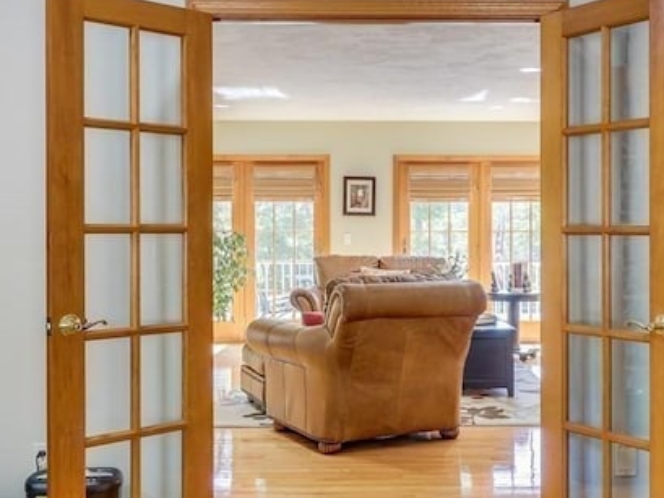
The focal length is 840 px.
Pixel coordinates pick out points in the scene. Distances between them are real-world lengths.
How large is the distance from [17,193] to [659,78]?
89.1 inches

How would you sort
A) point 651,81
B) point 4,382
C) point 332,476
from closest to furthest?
1. point 651,81
2. point 4,382
3. point 332,476

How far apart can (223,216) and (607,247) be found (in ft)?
24.5

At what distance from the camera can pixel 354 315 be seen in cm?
443

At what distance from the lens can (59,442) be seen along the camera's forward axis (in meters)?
2.66

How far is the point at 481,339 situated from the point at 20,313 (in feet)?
13.1

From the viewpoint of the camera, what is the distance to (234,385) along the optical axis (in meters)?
6.98

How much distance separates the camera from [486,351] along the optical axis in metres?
6.37

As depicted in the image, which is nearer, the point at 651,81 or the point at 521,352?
the point at 651,81

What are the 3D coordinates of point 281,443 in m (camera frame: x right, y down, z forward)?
(-0.30, 1.17, 5.03)

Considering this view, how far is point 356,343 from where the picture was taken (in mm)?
4534

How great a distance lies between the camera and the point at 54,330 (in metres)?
2.66

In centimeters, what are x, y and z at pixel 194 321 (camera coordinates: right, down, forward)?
(-49, 26, 300)

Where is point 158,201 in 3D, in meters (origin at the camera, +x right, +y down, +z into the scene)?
(-0.61, -0.16, 2.98)

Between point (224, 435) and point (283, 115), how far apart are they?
4.97 m

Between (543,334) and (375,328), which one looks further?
(375,328)

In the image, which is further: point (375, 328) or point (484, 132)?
point (484, 132)

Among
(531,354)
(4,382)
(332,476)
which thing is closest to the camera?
(4,382)

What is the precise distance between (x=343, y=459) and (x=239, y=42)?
113 inches

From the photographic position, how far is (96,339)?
278cm

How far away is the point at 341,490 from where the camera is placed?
406 centimetres

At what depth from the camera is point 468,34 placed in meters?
5.44

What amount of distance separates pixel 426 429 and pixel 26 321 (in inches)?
104
